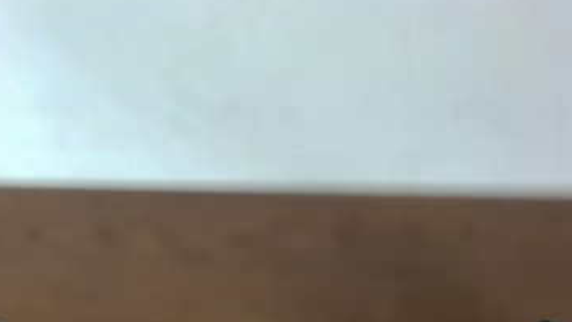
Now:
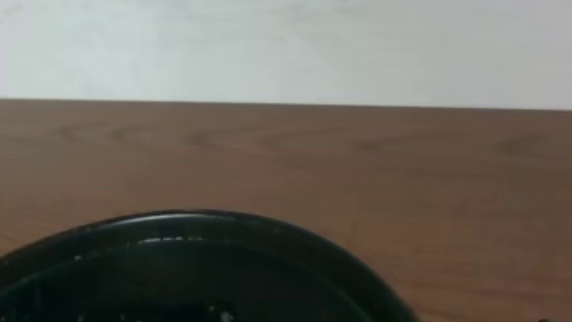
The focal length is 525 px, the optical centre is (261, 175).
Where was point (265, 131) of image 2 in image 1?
[161, 225]
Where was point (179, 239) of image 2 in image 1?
out of view
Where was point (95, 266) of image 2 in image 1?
out of view
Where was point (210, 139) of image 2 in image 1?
[116, 236]
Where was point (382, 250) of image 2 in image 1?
out of view
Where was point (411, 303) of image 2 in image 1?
out of view
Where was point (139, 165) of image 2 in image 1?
[60, 271]
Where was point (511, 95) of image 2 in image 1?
[345, 184]
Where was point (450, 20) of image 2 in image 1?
[297, 137]
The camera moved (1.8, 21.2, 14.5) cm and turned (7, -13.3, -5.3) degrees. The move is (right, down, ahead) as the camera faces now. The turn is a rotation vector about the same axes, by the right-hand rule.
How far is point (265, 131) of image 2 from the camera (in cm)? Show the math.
In image 1: (161, 225)
Lens distortion: small
Corrected for the turn = (161, 225) rotated by (-7, 13.3, 5.3) degrees = (276, 286)
Disparity in y = 286 - 131 = 155 px
Pixels from centre = 286 - 175 = 111 px
Depth = (focal length * move down - pixels from centre * move ahead) / disparity = (525 * 21.2 - 111 * 14.5) / 155 = (11130 - 1609.5) / 155 = 9520.5 / 155 = 61.4 cm
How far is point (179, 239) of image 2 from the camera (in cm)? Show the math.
In image 1: out of view, so can't triangulate
Depth by eye ~ 43.0 cm
